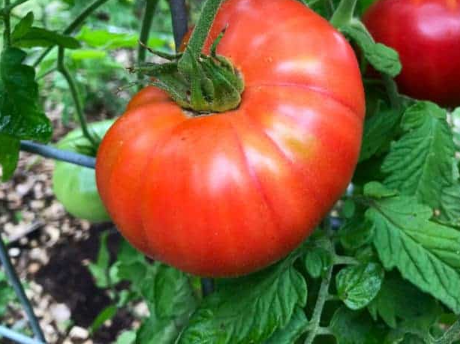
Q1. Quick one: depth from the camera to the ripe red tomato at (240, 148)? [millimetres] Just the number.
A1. 297

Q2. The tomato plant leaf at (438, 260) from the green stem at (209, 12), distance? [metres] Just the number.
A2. 0.132

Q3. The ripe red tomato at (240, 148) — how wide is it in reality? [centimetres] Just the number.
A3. 10.7

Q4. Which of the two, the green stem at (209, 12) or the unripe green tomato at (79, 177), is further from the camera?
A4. unripe green tomato

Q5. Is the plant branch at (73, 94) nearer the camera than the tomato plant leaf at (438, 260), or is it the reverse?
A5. tomato plant leaf

